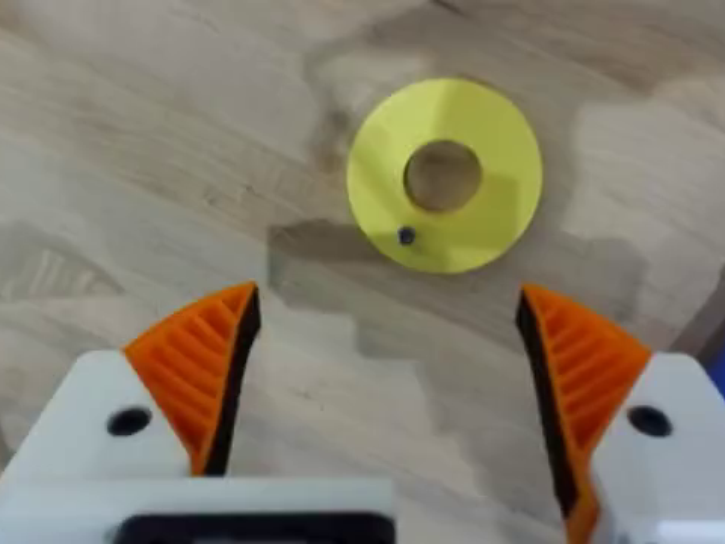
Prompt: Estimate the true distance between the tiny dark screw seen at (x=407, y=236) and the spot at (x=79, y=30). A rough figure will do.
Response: 7 inches

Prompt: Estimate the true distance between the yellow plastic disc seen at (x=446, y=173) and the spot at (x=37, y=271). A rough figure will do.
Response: 9 inches

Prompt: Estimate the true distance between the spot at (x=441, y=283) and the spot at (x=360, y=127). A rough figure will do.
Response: 3 inches

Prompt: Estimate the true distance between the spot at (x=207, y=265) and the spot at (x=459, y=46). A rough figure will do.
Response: 7 inches

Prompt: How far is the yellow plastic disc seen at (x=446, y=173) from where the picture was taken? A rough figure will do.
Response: 10 inches

